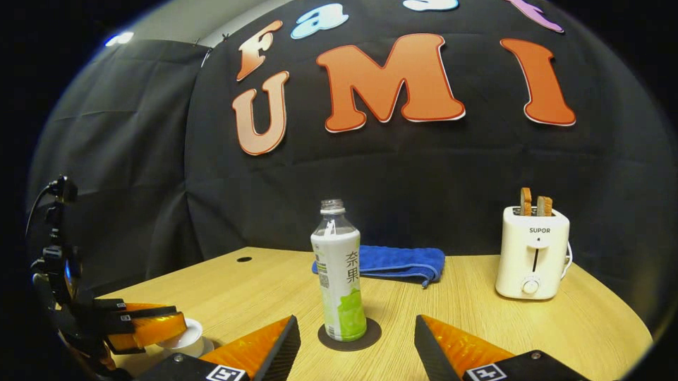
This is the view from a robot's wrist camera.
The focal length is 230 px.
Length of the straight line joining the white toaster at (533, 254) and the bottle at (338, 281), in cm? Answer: 28.4 cm
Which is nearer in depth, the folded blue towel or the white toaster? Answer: The white toaster
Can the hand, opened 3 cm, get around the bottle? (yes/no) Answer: No
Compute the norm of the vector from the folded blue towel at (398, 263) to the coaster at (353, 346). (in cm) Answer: 23.8 cm
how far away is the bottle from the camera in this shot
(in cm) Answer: 24.1 cm
